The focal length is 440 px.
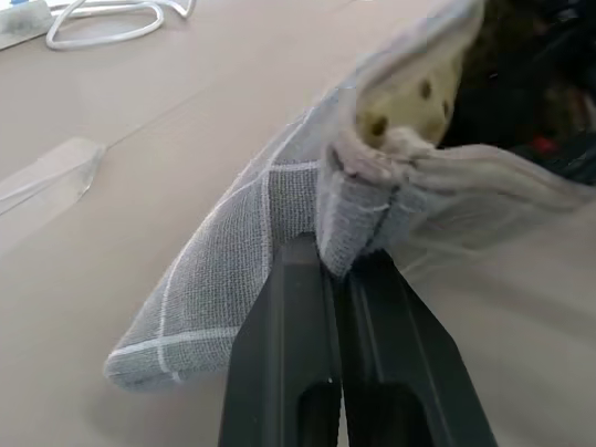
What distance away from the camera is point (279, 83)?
323 mm

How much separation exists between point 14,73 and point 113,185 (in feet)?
0.812

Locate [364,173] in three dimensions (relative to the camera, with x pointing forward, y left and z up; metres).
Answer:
(0.061, -0.009, 0.007)

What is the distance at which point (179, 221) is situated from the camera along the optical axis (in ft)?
0.659

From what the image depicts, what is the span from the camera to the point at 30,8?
43.8 centimetres

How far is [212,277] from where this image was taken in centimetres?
10.8

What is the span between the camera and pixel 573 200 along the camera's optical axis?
96mm

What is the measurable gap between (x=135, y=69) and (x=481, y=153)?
1.201ft

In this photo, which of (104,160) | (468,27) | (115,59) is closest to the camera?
(468,27)

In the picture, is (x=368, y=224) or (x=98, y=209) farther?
(x=98, y=209)

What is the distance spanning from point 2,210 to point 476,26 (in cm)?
22.7

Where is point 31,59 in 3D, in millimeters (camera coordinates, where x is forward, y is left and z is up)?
(408, 260, 161)

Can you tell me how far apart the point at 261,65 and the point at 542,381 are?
302 millimetres

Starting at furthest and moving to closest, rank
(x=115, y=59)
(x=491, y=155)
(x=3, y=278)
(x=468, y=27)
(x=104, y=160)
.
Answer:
(x=115, y=59), (x=104, y=160), (x=3, y=278), (x=468, y=27), (x=491, y=155)

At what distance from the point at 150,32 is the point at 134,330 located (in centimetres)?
41.9

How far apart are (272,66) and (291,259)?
306 mm

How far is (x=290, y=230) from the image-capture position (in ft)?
0.347

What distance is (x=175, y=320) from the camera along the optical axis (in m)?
0.108

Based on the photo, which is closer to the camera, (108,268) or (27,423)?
(27,423)

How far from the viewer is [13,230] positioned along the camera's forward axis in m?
0.203

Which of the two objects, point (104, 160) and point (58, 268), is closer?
point (58, 268)

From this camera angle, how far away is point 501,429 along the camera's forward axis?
12.1cm

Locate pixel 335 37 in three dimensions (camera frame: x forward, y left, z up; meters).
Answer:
(0.403, -0.035, 0.175)
